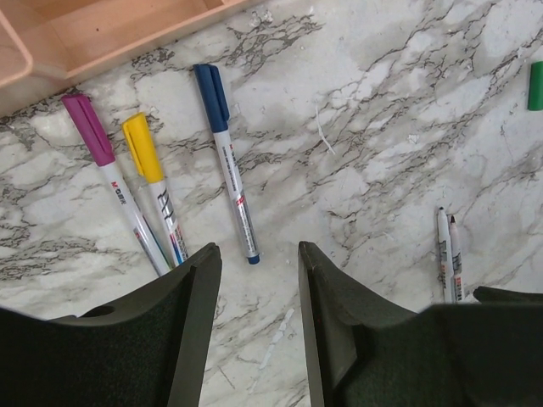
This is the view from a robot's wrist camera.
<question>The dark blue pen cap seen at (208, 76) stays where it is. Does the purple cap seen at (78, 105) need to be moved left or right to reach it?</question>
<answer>right</answer>
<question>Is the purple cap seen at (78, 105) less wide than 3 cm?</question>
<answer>yes</answer>
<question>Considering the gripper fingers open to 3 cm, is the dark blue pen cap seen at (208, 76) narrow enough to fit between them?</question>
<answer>yes</answer>
